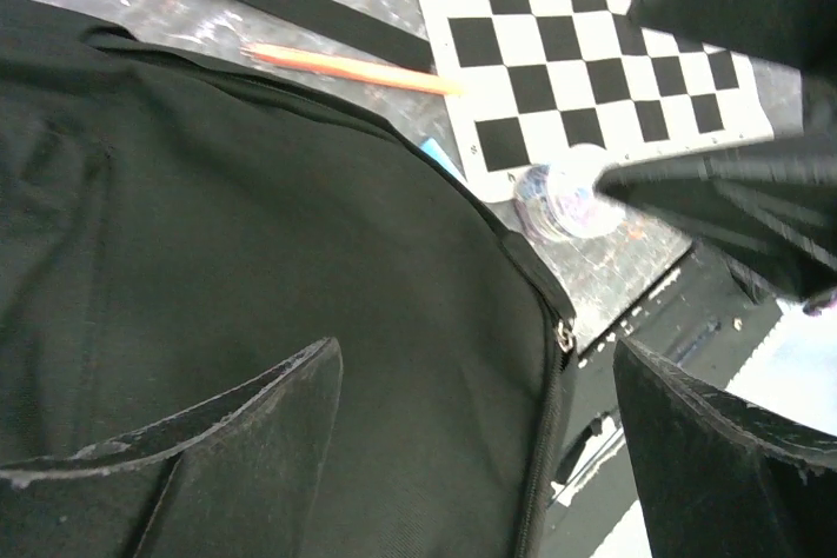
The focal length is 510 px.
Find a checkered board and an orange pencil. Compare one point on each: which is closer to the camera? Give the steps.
Checkered board: pixel (573, 79), depth ≈ 39.3 cm
Orange pencil: pixel (331, 65), depth ≈ 30.4 cm
Comparison: 30.4 < 39.3
Closer to the camera: orange pencil
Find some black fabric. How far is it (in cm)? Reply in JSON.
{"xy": [220, 224], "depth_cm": 19.3}
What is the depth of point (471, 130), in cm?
35.0
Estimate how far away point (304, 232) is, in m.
0.206
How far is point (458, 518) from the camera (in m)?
0.222
